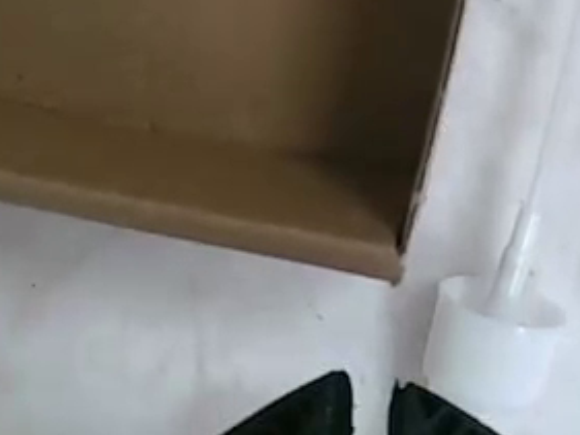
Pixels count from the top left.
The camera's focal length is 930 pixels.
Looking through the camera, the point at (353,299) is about eighteen centimetres away.
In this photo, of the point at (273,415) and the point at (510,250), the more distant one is the point at (510,250).
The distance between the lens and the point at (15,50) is eighteen centimetres.
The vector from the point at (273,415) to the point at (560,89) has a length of eight centimetres.
